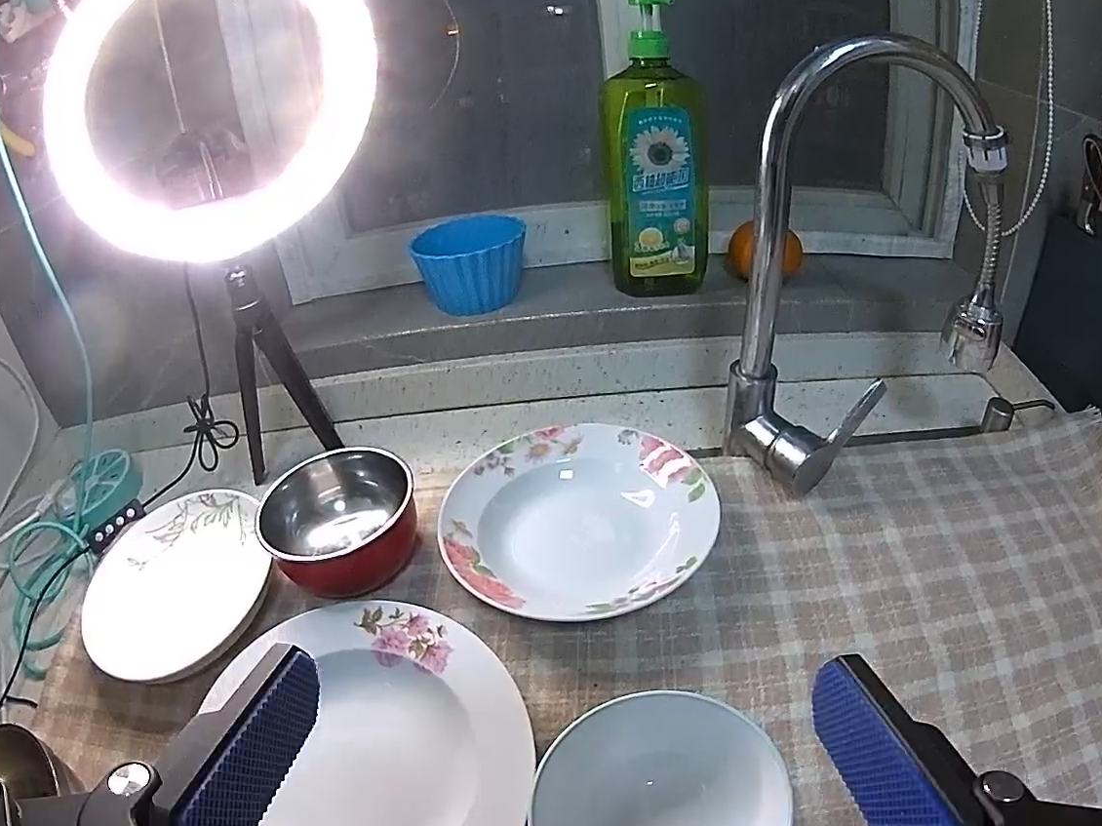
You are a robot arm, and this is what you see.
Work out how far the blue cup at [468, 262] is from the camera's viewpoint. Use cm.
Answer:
50.0
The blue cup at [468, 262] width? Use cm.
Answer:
9.9
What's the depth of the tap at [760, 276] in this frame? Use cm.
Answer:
35.9
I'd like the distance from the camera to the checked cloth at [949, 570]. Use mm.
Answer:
349
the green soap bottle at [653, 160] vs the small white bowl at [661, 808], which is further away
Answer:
green soap bottle
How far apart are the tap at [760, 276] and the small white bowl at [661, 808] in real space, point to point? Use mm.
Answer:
317
